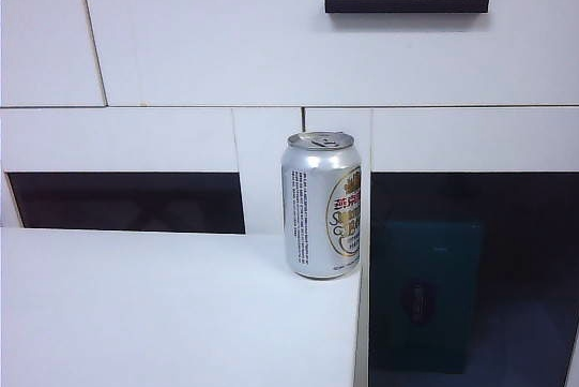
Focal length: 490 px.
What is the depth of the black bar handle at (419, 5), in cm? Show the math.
Physical span ≈ 14.7 cm
Opposite edges: (324, 5), (488, 5)
Span in the image = 488 - 324 = 164 px
Depth = focal length · physical span / span in the image = 490 · 14.7 / 164 = 43.9 cm
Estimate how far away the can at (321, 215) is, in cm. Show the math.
Physical span ≈ 12.0 cm
Opposite edges: (321, 132), (321, 278)
Span in the image = 278 - 132 = 146 px
Depth = focal length · physical span / span in the image = 490 · 12.0 / 146 = 40.3 cm
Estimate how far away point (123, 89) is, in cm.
49.1
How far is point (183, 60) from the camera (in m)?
0.477
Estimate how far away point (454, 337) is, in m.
0.640
